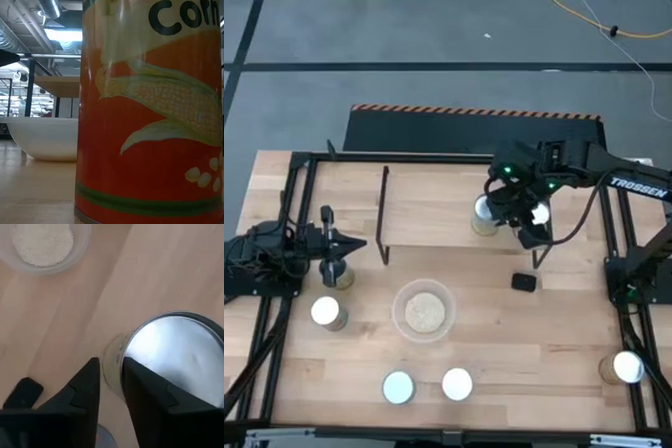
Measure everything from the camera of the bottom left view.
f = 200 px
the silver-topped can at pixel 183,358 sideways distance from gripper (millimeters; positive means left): -47
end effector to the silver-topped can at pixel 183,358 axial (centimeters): 1.6
